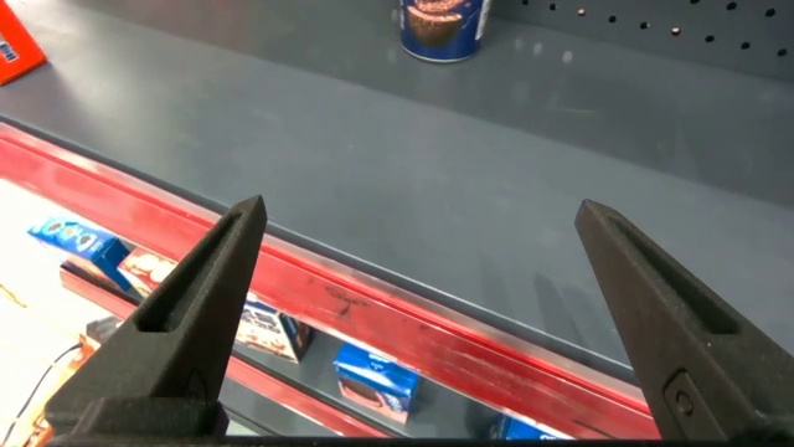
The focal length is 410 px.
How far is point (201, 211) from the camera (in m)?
0.226
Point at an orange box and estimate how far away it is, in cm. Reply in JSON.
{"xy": [22, 57], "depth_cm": 29.7}
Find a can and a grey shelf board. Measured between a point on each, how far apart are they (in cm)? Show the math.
Can: at (442, 24), depth ≈ 28.6 cm
Grey shelf board: at (426, 165), depth ≈ 24.4 cm
Difference across the image ≈ 10.8 cm
Depth difference = 28.6 − 24.4 = 4.2 cm
Straight-line distance = √(difference across the image² + depth difference²) = √(10.8² + 4.2²) = 11.6 cm
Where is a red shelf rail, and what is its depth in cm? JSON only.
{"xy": [522, 379], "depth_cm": 18.4}
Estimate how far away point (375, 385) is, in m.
0.444
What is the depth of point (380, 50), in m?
0.316
